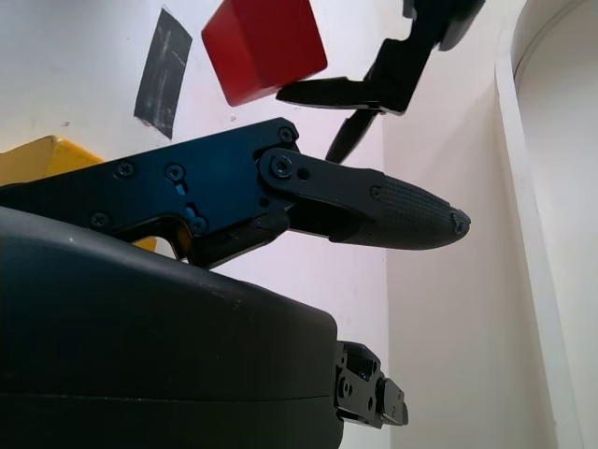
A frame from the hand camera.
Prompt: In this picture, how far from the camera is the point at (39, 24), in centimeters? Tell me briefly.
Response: From the viewpoint of this photo, the point at (39, 24) is 16.9 centimeters away.

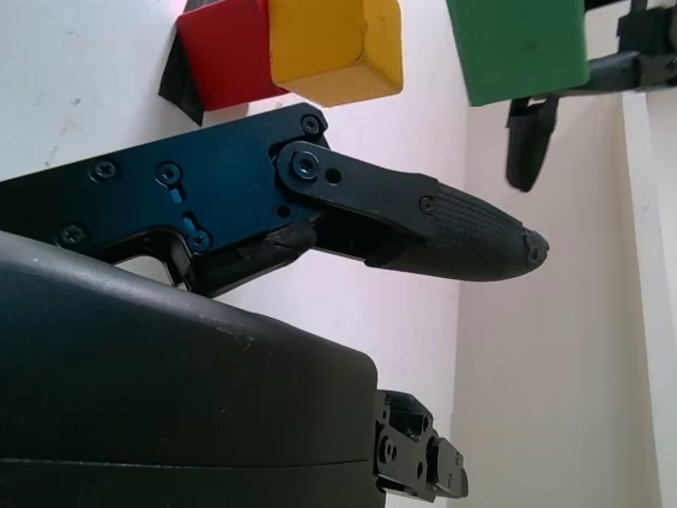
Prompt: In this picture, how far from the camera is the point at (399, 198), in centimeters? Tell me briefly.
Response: From the viewpoint of this photo, the point at (399, 198) is 9.3 centimeters away.

